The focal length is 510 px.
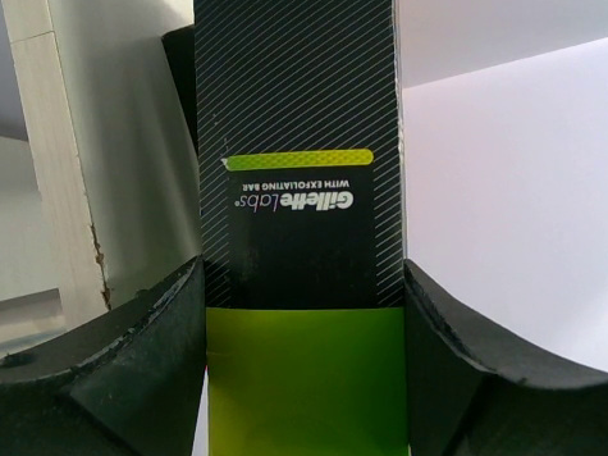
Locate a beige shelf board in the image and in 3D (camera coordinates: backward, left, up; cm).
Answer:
[59, 124], at (-15.0, 7.2, 3.1)

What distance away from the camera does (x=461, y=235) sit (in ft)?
2.368

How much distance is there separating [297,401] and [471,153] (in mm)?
654

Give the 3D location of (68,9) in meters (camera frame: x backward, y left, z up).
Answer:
(-0.162, 0.076, 0.071)

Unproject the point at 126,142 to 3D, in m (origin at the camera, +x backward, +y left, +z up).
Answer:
(-0.180, 0.063, 0.030)

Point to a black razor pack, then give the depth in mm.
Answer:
(295, 86), 130 mm

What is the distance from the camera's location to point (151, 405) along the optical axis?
0.293 feet

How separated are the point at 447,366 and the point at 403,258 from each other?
0.046m

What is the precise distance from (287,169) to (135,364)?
0.213 ft

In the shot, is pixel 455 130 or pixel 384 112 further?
pixel 455 130

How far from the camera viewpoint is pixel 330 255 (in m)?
0.129

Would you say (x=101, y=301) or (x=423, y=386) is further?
(x=101, y=301)

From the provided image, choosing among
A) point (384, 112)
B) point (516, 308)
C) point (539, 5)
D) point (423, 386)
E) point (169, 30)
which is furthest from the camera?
point (516, 308)

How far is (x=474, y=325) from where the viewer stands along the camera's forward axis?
9.2 centimetres

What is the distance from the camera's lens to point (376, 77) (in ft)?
0.416

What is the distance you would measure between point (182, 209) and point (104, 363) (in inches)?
5.73

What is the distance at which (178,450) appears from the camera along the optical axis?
106mm

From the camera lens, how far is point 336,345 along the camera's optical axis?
12.8cm

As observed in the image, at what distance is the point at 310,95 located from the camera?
12.9 cm
